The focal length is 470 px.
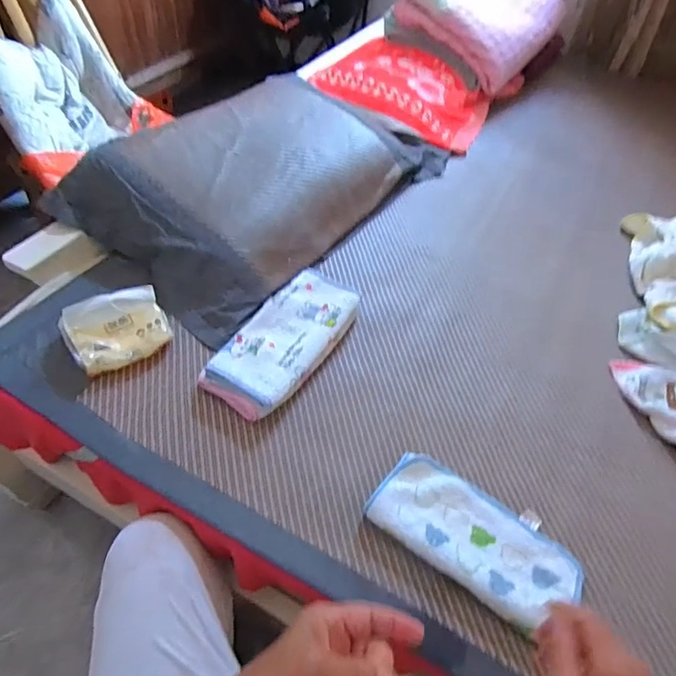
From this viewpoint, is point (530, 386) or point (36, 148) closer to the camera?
point (530, 386)

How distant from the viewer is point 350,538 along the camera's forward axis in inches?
22.01

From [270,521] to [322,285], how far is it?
0.372 metres

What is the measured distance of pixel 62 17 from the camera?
4.137 ft

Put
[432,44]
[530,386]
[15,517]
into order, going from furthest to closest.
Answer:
[432,44] > [15,517] > [530,386]

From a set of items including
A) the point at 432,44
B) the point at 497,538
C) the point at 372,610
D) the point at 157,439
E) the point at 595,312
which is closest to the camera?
the point at 372,610

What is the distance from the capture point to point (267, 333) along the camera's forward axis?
2.324 feet

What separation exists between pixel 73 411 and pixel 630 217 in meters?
1.109

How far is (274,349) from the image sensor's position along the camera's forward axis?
0.683 meters

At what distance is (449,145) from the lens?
1.136 m

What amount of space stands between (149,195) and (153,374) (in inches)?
11.29

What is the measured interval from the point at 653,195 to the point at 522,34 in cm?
57.1

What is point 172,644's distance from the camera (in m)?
0.485

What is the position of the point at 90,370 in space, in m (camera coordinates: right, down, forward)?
(-0.330, 0.045, 0.648)

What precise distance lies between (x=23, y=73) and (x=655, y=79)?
72.03 inches

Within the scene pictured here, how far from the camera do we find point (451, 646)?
0.491 m

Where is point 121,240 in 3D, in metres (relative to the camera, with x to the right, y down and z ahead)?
(-0.349, -0.155, 0.794)

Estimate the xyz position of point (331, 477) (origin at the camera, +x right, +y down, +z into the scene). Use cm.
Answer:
(-0.8, 18.2, 60.8)

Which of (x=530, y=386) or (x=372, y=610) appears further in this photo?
(x=530, y=386)

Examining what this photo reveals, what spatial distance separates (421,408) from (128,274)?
1.714 ft

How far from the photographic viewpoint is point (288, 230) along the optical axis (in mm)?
802

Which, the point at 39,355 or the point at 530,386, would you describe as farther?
the point at 530,386

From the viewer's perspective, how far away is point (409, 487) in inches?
22.63
